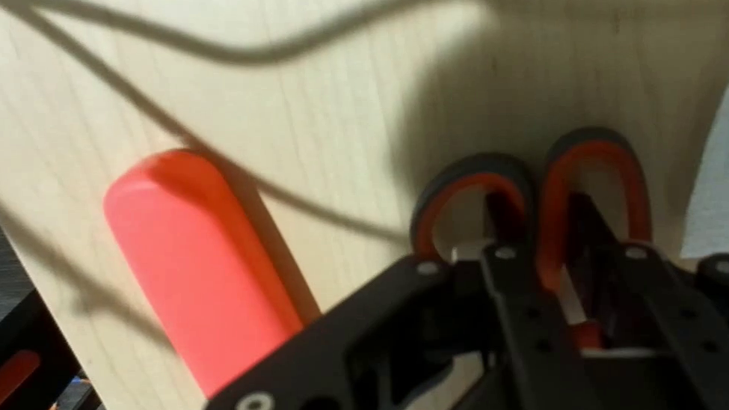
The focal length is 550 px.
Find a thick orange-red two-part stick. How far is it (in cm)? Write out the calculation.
Location: (199, 262)
Edge pixels: (146, 295), (256, 235)
Size in the image = √((256 - 146)² + (295 - 235)²) = 125 px
Real size ≈ 3.9 cm
Depth = focal length · real size / size in the image = 550 · 3.9 / 125 = 17.2 cm
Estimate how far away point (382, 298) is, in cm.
10.9
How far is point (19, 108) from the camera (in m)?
0.162
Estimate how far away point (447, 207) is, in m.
0.173
